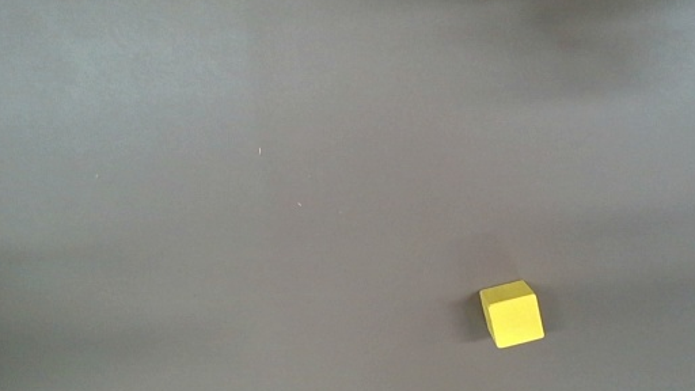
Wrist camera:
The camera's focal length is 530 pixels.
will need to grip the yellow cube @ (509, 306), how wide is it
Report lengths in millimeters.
54 millimetres
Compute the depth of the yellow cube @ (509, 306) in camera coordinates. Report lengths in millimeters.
522 millimetres
